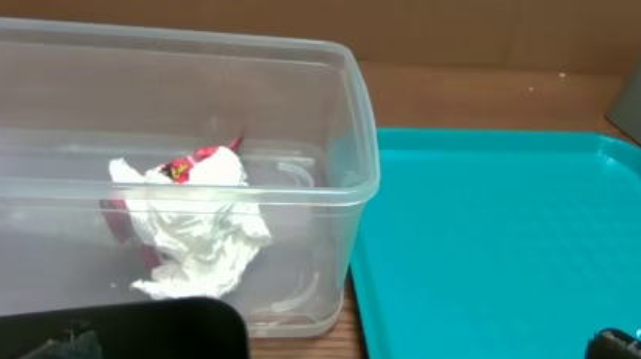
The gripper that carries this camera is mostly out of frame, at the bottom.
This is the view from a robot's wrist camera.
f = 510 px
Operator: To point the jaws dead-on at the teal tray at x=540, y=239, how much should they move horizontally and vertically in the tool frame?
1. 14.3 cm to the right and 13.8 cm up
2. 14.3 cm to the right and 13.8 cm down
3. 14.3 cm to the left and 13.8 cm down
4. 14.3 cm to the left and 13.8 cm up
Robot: 2.
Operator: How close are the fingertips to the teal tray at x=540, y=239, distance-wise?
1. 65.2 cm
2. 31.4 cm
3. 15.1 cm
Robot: 2.
